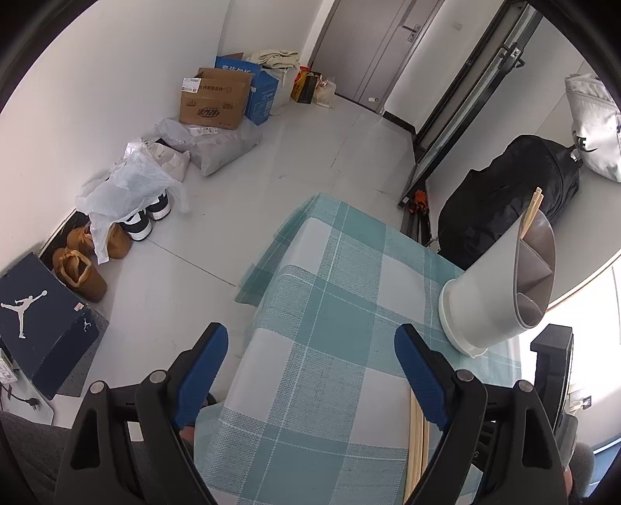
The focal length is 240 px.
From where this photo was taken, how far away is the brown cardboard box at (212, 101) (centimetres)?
It's about 71.5cm away.
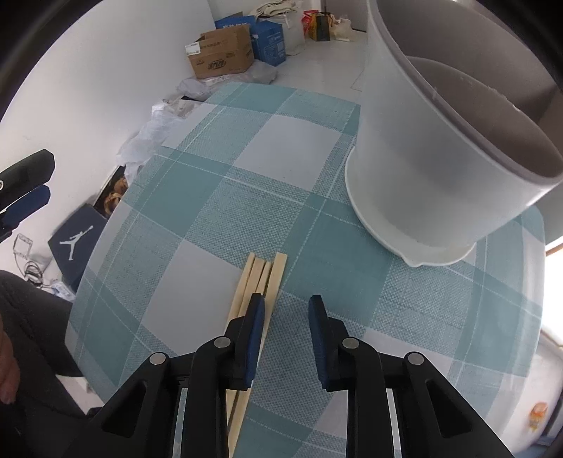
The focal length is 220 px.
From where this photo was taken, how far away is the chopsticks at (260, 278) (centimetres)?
It's about 12.6cm away.
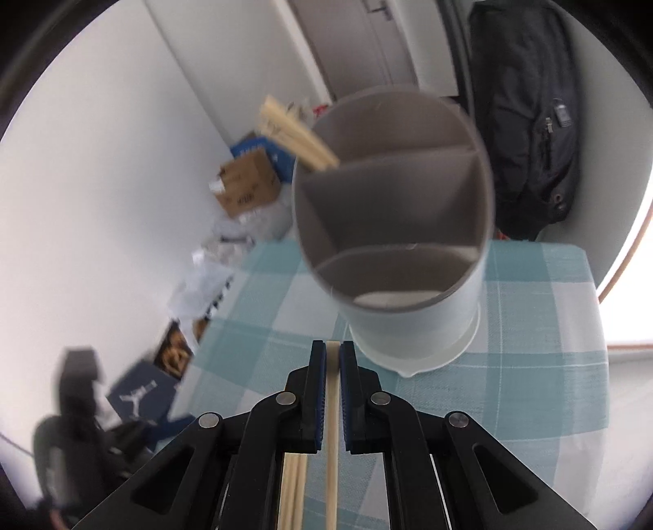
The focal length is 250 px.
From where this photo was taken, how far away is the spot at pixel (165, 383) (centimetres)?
It's about 64.0cm away.
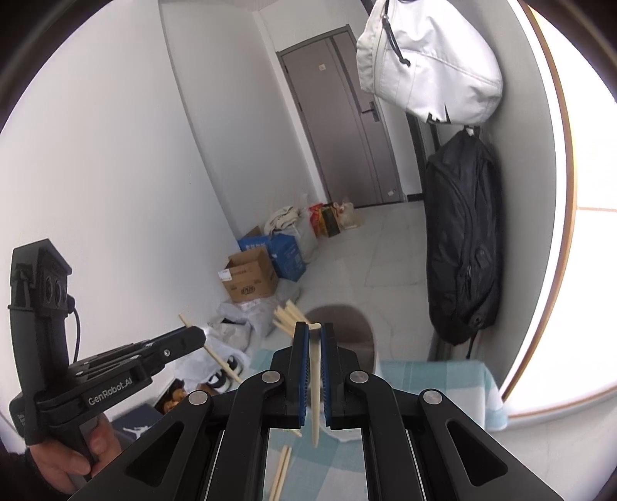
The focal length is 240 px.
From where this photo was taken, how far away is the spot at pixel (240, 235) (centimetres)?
It's about 151.9cm away.
